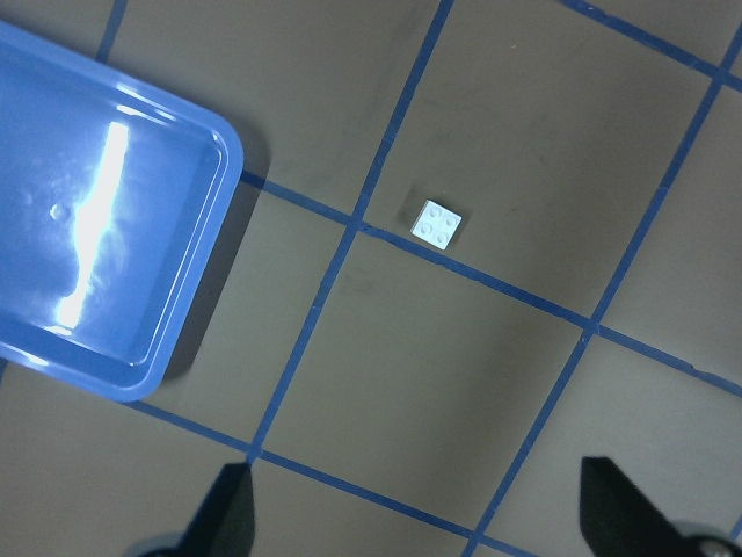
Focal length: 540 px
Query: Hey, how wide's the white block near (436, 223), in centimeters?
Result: The real-world width of the white block near (436, 223) is close to 3.3 centimeters.
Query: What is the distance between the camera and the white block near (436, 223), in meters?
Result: The depth of the white block near (436, 223) is 0.455 meters.
